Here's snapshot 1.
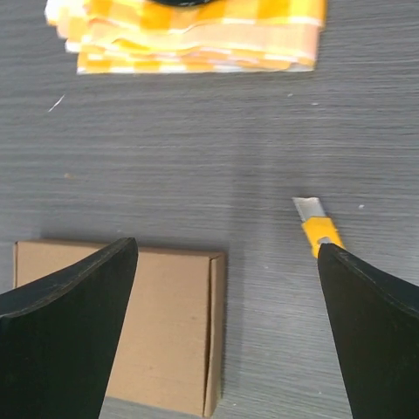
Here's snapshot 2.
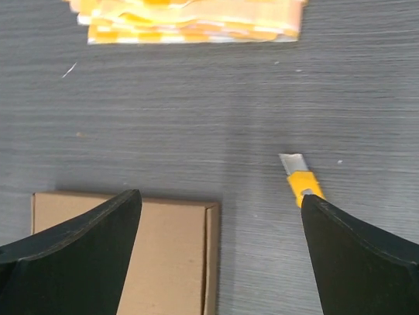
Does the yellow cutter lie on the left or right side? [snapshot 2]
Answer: right
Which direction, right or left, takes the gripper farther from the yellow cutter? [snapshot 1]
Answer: left
